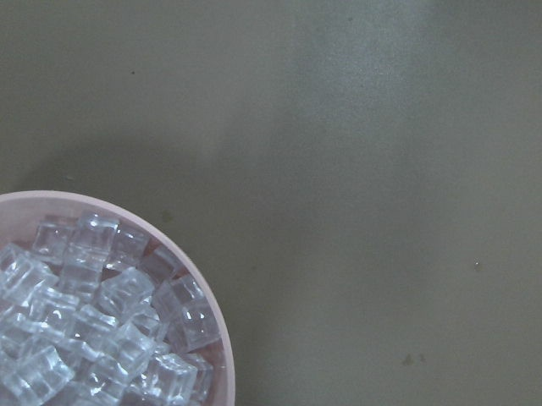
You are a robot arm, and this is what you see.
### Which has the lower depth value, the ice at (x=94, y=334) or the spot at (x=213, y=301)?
The spot at (x=213, y=301).

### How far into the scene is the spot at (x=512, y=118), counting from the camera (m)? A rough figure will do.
0.30 m.

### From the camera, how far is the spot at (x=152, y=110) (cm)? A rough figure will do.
30 cm.

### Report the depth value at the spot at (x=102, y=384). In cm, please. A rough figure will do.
23 cm.

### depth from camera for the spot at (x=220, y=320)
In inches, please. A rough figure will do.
8 in.

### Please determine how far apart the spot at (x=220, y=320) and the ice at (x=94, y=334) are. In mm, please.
88 mm.

